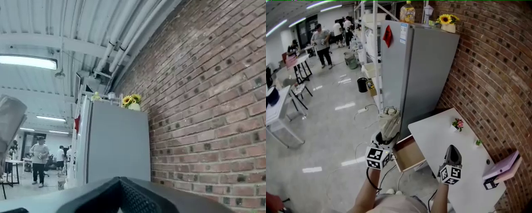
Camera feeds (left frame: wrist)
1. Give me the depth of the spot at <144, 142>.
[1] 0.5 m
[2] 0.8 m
[2]
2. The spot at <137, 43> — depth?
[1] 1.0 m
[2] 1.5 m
[2]
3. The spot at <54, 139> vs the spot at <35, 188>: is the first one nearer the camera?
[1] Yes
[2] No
[2]
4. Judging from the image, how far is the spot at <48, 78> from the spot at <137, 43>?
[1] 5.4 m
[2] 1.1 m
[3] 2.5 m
[3]
